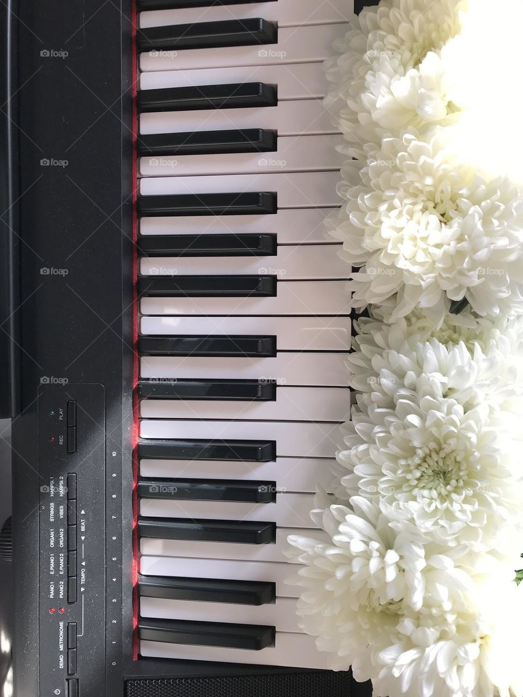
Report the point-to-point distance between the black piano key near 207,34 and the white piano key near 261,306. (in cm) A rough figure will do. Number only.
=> 19
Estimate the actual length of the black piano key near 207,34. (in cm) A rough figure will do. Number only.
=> 9
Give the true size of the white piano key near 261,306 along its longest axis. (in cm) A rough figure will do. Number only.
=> 14
